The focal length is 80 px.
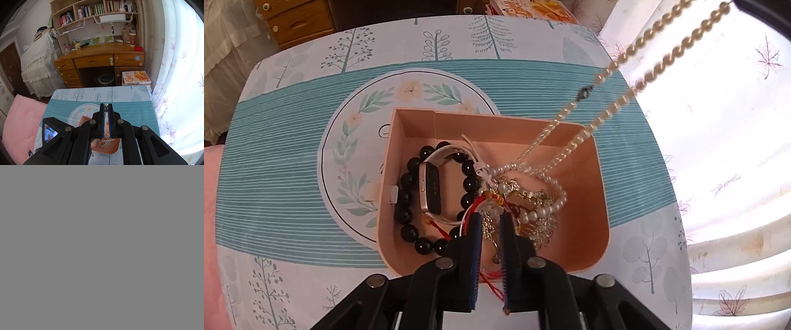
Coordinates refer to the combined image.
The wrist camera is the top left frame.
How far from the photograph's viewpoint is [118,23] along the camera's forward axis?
117.8 centimetres

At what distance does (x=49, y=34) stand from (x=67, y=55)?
2.180 ft

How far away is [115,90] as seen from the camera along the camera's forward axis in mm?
583

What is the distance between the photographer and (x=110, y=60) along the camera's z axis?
1.092 meters

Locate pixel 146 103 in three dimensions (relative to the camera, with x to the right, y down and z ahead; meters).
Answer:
(0.269, 0.111, 0.444)

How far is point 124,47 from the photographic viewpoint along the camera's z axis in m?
1.106

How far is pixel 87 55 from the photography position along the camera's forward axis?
3.567 ft

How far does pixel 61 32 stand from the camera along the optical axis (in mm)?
1175

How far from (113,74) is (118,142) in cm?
125.3

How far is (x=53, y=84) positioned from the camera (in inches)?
55.51

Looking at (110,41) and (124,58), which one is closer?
(124,58)

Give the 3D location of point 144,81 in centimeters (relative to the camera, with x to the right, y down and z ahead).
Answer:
(44.0, -4.8, 80.6)

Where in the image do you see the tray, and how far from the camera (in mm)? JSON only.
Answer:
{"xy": [111, 149], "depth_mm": 287}

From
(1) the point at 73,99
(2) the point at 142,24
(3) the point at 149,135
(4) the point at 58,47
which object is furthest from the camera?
(4) the point at 58,47

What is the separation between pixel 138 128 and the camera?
0.225 feet

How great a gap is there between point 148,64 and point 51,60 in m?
1.731

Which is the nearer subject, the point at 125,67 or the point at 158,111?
the point at 158,111

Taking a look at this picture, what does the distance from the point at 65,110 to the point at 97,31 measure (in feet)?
5.276

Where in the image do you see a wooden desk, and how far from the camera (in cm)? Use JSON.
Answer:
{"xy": [99, 59], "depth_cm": 110.8}
